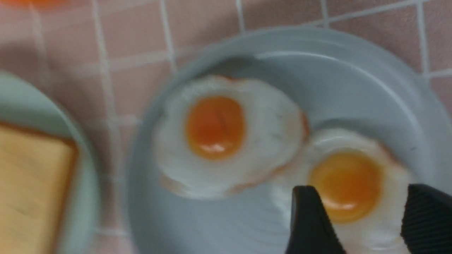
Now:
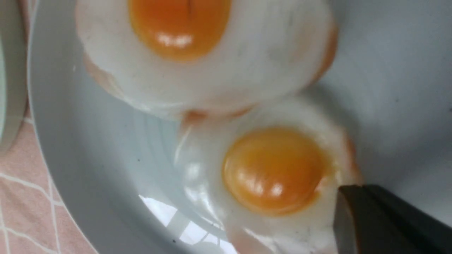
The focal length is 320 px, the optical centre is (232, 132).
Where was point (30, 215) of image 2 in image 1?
out of view
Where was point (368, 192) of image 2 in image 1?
on the gripper
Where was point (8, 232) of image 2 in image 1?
out of view
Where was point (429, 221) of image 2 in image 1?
on the gripper
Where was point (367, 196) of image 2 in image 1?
on the gripper
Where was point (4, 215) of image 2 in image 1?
out of view
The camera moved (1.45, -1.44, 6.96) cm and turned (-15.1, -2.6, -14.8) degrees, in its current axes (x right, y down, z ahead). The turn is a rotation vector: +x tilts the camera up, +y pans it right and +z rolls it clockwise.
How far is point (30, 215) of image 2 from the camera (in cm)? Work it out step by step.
Match in image 1: out of view, so can't triangulate
Estimated depth ≈ 19.9 cm
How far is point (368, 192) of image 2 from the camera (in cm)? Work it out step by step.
Match in image 1: it moves with the camera, so can't triangulate
Estimated depth ≈ 10.2 cm
